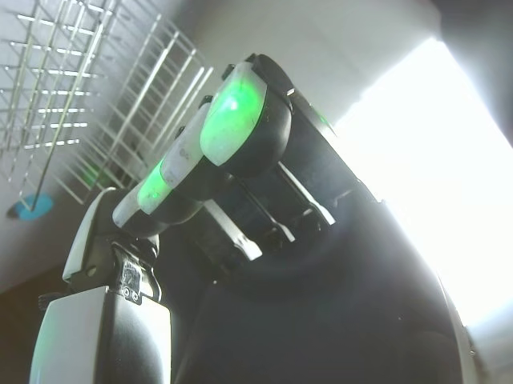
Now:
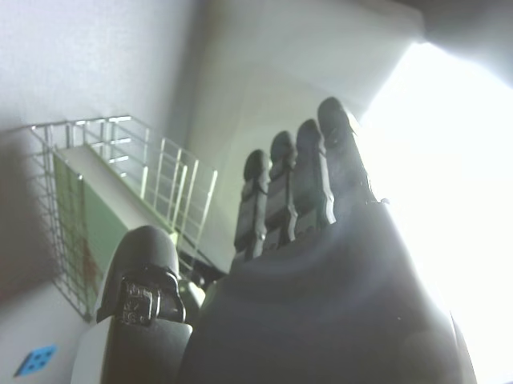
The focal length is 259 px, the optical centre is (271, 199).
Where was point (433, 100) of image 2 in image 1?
[427, 97]
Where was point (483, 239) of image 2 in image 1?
[419, 229]
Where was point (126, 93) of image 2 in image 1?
out of view
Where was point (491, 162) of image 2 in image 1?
[449, 167]
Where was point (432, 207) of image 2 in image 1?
[390, 192]
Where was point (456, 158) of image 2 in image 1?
[425, 155]
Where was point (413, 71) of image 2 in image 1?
[421, 65]
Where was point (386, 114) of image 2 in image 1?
[385, 96]
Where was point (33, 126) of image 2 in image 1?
out of view
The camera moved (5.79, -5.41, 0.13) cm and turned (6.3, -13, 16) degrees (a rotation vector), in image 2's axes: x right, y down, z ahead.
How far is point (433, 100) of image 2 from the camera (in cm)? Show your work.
Same point in image 1: (427, 97)
Lens distortion: small
Corrected for the turn = (427, 97) rotated by (-6.3, 13, -16) degrees = (472, 63)
Shift in x = 472 − 433 = 39 px
Pixels from centre = 472 − 271 = 201 px
Depth = (focal length × move right − pixels from centre × move ahead) / shift = (259 × 5.79 − 201 × 0.13) / 39 = (1499.61 − 26.13) / 39 = 1473.48 / 39 = 37.8 cm
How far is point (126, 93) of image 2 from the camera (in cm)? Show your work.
Same point in image 1: out of view, so can't triangulate
Depth by eye ≈ 33.8 cm
